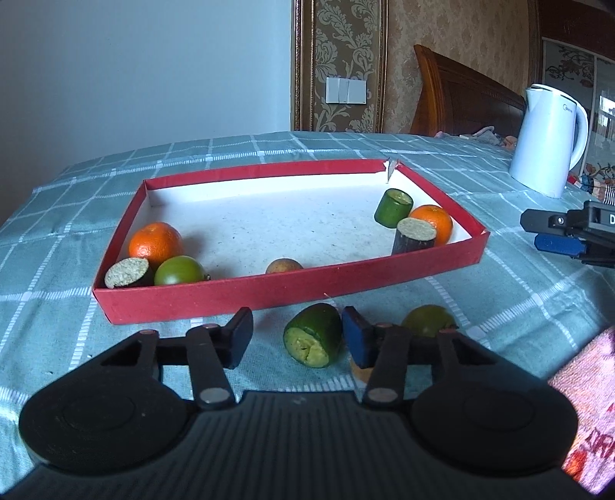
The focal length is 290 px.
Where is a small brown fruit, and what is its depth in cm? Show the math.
Position in the image: (283, 266)
Opposite edges: (267, 267), (299, 263)
Size in the image = √((299 − 267)² + (267 − 263)²) = 32 px
Actual size ≈ 2.1 cm
Depth = focal length × actual size / size in the image = 290 × 2.1 / 32 = 19.0 cm
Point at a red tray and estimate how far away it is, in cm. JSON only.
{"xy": [292, 287], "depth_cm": 17.6}
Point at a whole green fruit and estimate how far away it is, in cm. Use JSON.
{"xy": [428, 319], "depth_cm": 14.2}
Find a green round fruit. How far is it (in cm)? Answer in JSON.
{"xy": [179, 269], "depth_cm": 16.6}
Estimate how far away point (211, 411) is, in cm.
5.4
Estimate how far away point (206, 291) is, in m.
0.160
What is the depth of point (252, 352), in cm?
15.8
